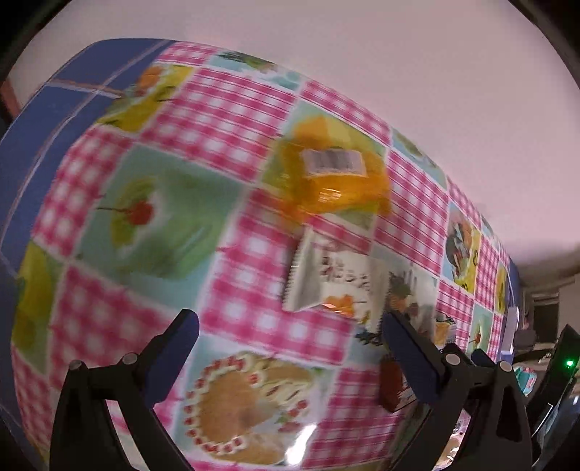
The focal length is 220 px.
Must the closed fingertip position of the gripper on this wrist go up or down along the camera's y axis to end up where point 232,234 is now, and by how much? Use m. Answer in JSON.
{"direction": "up", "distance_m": 0.046}

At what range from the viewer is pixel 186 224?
15.7cm

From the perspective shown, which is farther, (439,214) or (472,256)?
(472,256)

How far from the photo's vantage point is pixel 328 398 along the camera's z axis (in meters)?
0.162

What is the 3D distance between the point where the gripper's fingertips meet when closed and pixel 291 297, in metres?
0.034

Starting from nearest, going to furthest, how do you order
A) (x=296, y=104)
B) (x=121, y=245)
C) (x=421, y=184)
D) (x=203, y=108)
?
(x=121, y=245)
(x=203, y=108)
(x=296, y=104)
(x=421, y=184)

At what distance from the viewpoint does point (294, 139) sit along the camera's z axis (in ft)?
0.658

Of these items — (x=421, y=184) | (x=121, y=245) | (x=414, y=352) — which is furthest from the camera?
(x=421, y=184)

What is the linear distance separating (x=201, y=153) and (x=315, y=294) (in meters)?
0.152

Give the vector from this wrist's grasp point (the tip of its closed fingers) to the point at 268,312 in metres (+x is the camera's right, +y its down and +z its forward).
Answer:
(-0.015, 0.014, 0.033)

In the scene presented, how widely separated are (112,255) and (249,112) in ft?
0.597

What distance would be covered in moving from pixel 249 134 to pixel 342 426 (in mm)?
295

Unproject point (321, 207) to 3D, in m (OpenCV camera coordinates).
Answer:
(0.025, -0.032, 0.168)

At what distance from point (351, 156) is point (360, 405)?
227 mm

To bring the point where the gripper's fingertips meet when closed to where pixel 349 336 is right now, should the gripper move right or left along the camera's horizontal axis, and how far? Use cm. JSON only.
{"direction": "right", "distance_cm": 5.4}

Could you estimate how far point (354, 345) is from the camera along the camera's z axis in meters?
0.180

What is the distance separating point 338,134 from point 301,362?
0.740ft

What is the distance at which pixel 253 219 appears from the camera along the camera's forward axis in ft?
0.576

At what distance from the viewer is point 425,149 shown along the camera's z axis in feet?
0.838

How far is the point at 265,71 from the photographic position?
0.203m

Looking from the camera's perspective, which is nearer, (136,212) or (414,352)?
(414,352)

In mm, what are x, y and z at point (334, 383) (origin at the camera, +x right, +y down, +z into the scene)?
(40, 118, 167)

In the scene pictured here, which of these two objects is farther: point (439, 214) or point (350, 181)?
point (439, 214)

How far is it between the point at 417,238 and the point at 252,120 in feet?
0.728

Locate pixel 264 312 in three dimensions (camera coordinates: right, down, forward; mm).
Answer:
(-18, 48, 163)

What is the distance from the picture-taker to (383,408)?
17.6 cm

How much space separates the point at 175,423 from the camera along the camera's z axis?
0.386 ft
